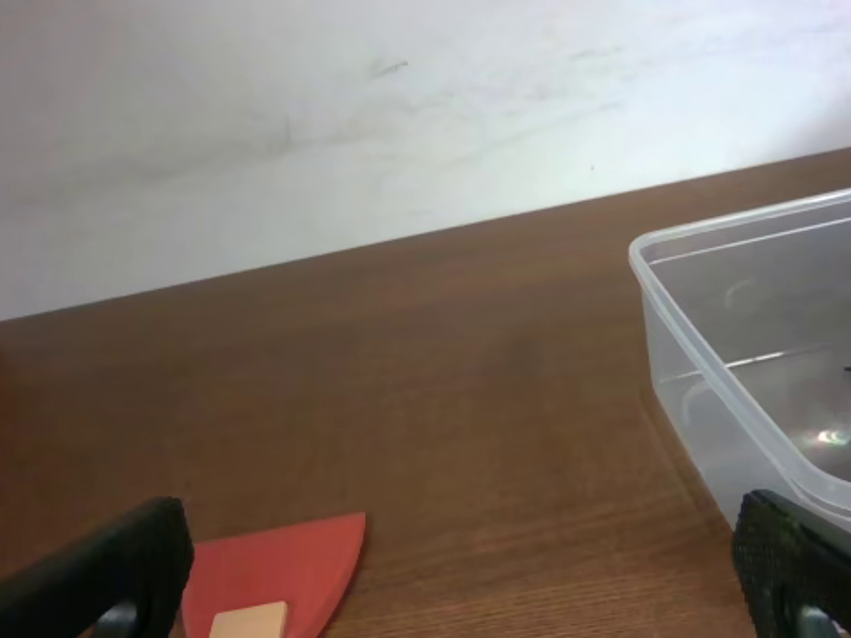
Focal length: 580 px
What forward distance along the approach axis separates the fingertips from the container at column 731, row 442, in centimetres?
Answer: 12.0 centimetres
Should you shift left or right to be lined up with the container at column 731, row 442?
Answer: right
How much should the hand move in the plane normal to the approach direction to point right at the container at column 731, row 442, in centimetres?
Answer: right by 10.9 centimetres and down by 7.7 centimetres
